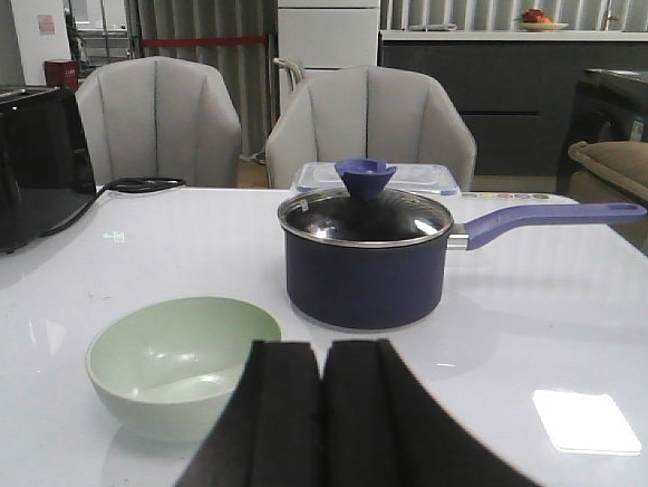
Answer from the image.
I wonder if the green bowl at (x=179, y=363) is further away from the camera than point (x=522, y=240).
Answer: No
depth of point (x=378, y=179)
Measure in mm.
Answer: 520mm
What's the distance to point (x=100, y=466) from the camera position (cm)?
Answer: 36cm
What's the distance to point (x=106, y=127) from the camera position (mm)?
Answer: 1501mm
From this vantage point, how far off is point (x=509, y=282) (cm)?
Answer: 61cm
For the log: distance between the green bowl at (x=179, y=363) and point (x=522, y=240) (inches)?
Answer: 19in
